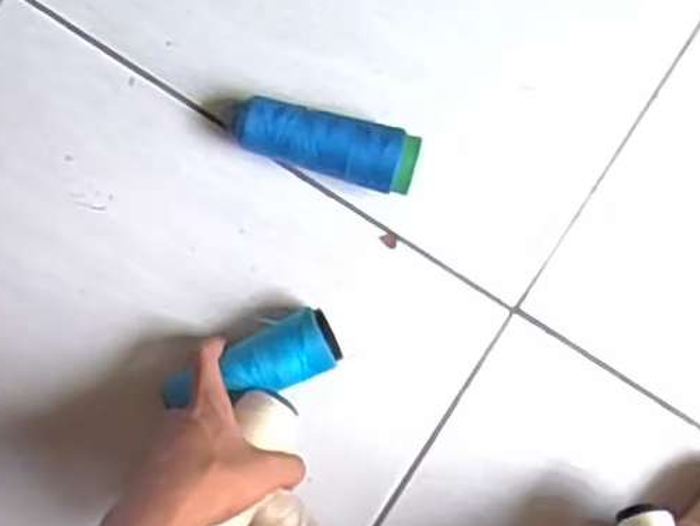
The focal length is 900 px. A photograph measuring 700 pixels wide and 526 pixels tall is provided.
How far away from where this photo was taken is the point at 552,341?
23.71 inches

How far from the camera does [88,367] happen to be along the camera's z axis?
1.931 feet

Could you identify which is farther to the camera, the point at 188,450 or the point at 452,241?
the point at 452,241

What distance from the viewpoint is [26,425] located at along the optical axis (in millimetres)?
585

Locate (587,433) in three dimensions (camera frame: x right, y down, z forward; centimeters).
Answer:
(15.6, 11.2, 60.2)

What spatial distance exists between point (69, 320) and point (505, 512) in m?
0.316

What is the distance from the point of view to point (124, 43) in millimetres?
582

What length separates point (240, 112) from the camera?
1.830 ft

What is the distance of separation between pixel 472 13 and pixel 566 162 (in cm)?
11.5

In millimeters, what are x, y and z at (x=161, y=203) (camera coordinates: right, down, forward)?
(-124, -39, 589)

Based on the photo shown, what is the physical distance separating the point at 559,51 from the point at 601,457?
26.6cm

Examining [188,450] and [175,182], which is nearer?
[188,450]

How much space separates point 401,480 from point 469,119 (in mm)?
243

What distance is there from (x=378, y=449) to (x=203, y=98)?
0.261m

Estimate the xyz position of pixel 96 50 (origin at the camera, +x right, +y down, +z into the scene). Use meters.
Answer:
(-0.167, -0.140, 0.582)

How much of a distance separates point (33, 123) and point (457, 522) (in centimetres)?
38.5

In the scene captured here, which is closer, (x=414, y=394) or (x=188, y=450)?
(x=188, y=450)

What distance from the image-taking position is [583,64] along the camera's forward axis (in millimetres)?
578

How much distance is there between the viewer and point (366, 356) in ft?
1.985

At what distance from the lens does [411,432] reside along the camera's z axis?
60.9cm

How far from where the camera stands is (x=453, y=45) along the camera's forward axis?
1.929 ft
